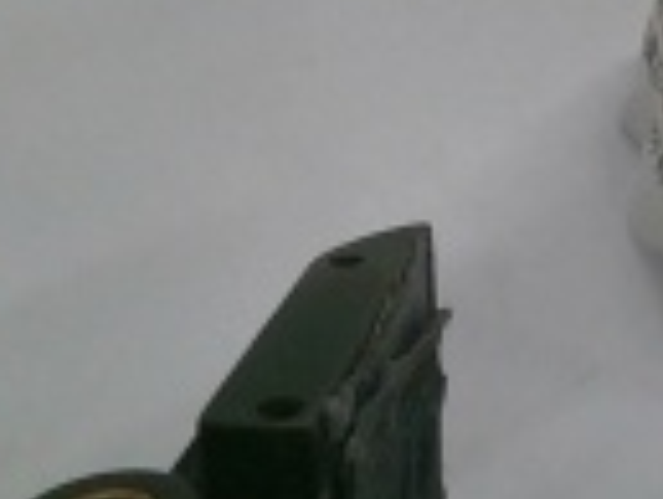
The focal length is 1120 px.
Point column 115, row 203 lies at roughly 17.8 cm from the camera.
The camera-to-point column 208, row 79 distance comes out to 19.0 cm.
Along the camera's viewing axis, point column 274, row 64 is 19.2 cm out.
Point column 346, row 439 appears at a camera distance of 7.9 cm.
